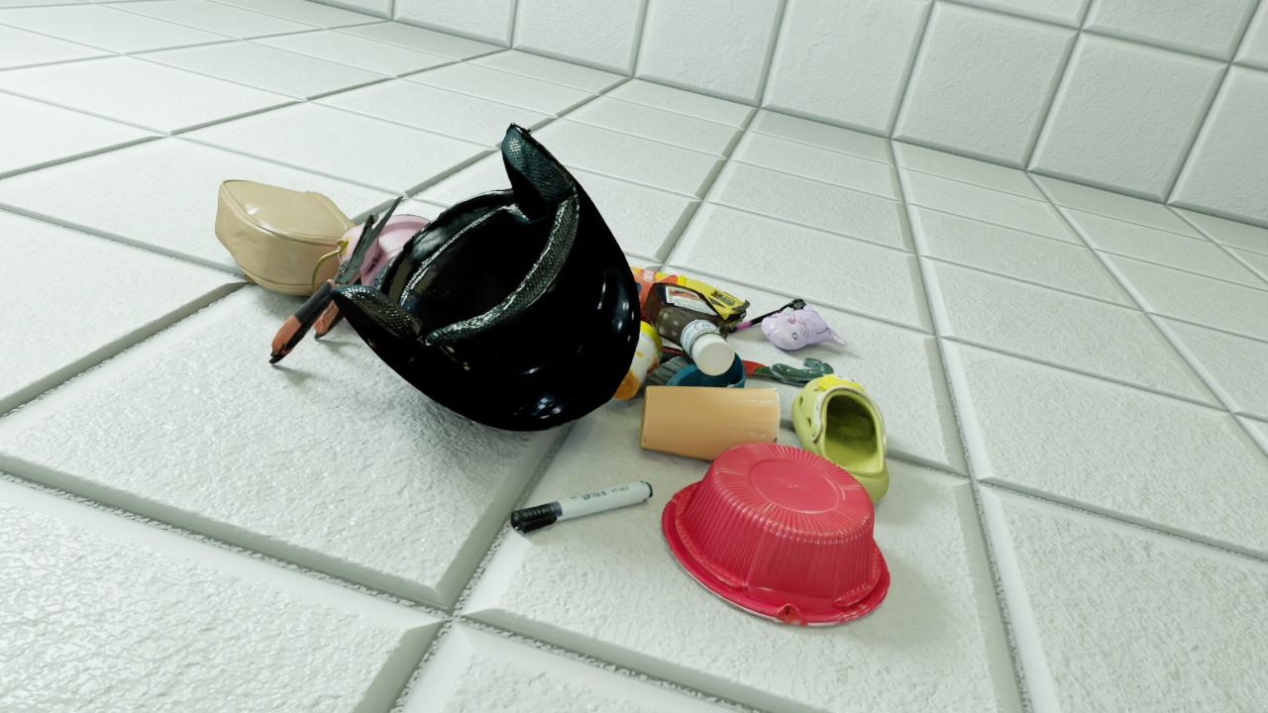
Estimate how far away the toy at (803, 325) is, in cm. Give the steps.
Edges: (760, 323), (845, 344)
True span parallel to the image plane ≈ 11.0 cm
Span in the image = √((845 - 760)² + (344 - 323)²) = 88 px
Focal length ≈ 910 px
Distance from the camera = focal length × true span / span in the image = 910 × 11.0 / 88 = 113.8 cm
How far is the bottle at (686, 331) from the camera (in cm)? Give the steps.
Edges: (649, 288), (733, 363)
True span parallel to the image plane ≈ 11.6 cm
Span in the image = √((733 - 649)² + (363 - 288)²) = 113 px
Distance from the camera = focal length × true span / span in the image = 910 × 11.6 / 113 = 93.4 cm
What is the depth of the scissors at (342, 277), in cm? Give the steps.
Edges: (402, 198), (270, 364)
True span parallel to the image plane ≈ 19.5 cm
Span in the image = √((402 - 270)² + (364 - 198)²) = 212 px
Distance from the camera = focal length × true span / span in the image = 910 × 19.5 / 212 = 83.7 cm
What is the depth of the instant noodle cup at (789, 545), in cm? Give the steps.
Edges: (661, 527), (875, 527)
True span parallel to the image plane ≈ 17.4 cm
Span in the image = 875 - 661 = 214 px
Distance from the camera = focal length × true span / span in the image = 910 × 17.4 / 214 = 74.0 cm
